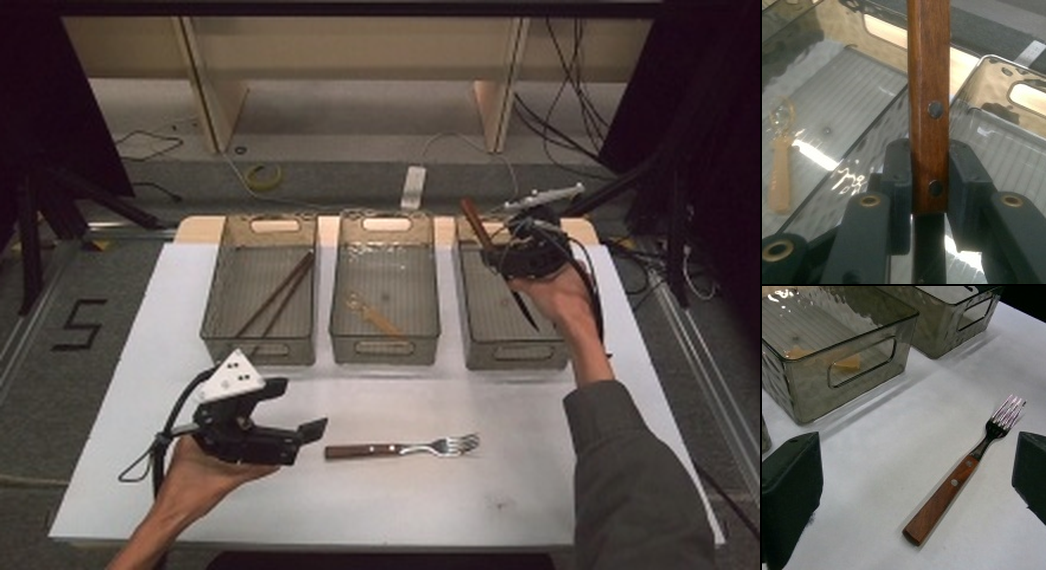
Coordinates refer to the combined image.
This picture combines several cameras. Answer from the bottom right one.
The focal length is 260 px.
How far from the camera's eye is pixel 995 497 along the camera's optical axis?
230 mm

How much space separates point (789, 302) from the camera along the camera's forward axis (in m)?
0.383

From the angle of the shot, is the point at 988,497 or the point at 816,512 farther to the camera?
the point at 988,497

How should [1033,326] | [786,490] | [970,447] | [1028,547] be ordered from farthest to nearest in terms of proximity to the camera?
1. [1033,326]
2. [970,447]
3. [1028,547]
4. [786,490]

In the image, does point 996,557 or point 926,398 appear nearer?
point 996,557

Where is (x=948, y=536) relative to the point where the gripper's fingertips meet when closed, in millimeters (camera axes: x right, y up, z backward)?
(28, -77, -87)

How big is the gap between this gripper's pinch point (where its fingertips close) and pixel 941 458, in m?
0.138

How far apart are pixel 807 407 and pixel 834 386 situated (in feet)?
0.103

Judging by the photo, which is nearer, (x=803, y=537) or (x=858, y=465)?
(x=803, y=537)

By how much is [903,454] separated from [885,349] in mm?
150

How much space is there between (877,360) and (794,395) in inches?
5.51

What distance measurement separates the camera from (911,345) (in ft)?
1.188

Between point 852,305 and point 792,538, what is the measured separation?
32.4 cm

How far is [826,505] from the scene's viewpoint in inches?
7.87

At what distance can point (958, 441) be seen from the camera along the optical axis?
0.869ft

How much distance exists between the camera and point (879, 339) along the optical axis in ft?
0.795

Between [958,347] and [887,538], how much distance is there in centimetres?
29.3

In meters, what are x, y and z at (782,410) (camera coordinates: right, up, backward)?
(-0.121, 0.017, -0.252)

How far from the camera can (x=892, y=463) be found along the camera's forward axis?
0.234 meters

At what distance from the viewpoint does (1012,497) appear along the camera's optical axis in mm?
233

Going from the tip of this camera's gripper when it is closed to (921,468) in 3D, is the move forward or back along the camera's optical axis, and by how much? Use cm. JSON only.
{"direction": "forward", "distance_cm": 12.3}

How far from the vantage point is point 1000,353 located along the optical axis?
1.275ft

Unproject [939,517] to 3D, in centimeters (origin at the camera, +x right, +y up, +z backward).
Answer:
(2.8, -6.9, -20.0)

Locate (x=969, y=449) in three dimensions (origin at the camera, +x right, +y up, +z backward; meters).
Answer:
(0.066, -0.022, -0.260)

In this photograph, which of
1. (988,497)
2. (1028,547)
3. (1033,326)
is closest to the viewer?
(1028,547)

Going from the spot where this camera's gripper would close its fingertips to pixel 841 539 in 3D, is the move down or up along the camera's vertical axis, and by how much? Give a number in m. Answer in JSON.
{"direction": "down", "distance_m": 0.074}

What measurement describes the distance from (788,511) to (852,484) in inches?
5.76
